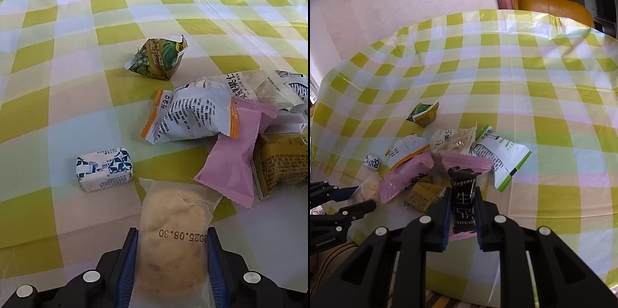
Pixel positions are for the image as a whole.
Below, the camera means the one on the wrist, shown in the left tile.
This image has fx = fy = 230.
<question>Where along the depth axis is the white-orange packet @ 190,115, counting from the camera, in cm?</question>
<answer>Depth: 14 cm.</answer>
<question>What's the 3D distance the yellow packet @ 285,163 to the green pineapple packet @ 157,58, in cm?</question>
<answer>It's about 13 cm.</answer>
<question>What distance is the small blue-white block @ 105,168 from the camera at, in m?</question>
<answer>0.13 m, roughly.</answer>
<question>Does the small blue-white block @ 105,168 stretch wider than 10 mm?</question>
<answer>Yes</answer>
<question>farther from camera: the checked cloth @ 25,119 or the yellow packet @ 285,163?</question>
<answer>The checked cloth is farther.</answer>
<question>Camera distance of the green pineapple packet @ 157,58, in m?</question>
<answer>0.17 m from the camera.</answer>
